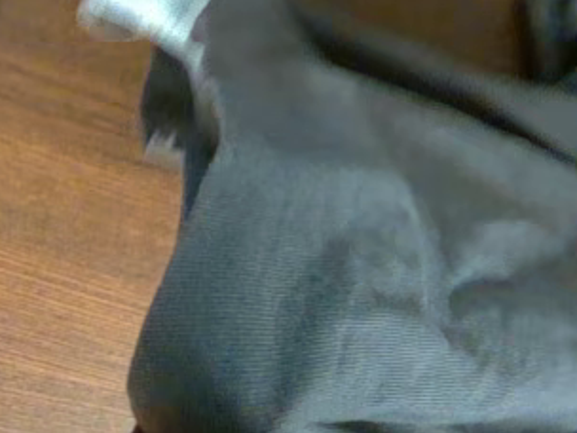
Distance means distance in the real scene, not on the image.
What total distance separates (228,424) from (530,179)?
9.85 inches

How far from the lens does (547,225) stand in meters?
0.298

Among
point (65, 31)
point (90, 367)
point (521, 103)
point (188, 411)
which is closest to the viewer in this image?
point (188, 411)

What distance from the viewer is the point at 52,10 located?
24.8cm

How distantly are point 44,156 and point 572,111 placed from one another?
245 millimetres

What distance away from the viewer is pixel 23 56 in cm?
24.6

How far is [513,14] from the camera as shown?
0.337 m

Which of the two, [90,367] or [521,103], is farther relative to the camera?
[521,103]

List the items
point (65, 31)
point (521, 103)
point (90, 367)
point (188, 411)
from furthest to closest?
point (521, 103) → point (90, 367) → point (65, 31) → point (188, 411)

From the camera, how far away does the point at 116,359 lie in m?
0.278

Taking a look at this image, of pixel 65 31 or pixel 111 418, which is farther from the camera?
pixel 111 418

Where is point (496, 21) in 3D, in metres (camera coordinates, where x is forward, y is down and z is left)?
(0.333, -0.101, -0.107)

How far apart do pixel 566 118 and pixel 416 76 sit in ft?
0.252

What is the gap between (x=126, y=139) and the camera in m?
0.267

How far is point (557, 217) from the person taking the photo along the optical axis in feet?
0.988

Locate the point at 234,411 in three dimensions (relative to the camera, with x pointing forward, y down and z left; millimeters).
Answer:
(82, 26, 7)

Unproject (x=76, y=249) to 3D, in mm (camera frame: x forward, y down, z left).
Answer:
(265, 15, 94)

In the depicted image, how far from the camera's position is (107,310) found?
273 millimetres

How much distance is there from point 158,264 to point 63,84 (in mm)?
91

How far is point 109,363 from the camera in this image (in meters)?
0.277
